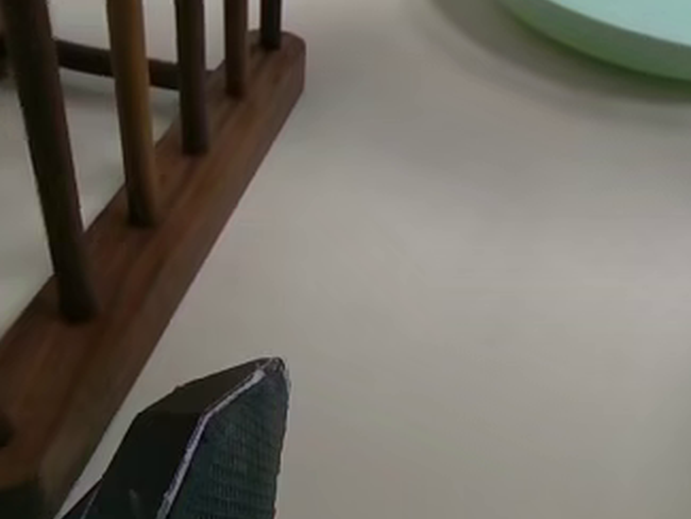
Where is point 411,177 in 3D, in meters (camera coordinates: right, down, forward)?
(0.024, -0.028, 0.294)

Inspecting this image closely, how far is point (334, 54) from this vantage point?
14.20 inches

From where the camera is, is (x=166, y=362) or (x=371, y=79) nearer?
(x=166, y=362)

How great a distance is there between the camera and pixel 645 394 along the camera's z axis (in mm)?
220

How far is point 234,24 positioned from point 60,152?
0.124 m

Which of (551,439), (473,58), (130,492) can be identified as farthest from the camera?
(473,58)

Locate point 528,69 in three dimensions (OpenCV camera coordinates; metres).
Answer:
(0.081, -0.084, 0.369)

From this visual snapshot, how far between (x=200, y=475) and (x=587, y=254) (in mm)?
215

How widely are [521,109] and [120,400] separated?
0.207 m

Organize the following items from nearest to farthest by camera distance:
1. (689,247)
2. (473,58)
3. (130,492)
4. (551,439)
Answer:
(130,492)
(551,439)
(689,247)
(473,58)

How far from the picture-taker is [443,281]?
25.1 cm

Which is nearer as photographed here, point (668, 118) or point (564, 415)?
point (564, 415)

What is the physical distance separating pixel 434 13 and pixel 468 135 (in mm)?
108

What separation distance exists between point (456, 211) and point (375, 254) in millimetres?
37

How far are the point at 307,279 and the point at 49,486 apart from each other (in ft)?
0.319

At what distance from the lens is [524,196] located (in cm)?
29.0

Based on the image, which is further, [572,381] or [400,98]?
[400,98]

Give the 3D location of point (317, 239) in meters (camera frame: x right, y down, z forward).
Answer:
(-0.008, -0.006, 0.263)

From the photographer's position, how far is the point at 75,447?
0.603 feet

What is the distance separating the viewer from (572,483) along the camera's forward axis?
0.195 metres

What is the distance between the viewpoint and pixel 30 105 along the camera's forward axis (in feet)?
0.556

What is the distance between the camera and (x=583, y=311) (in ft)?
0.804

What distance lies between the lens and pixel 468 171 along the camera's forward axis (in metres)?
0.300
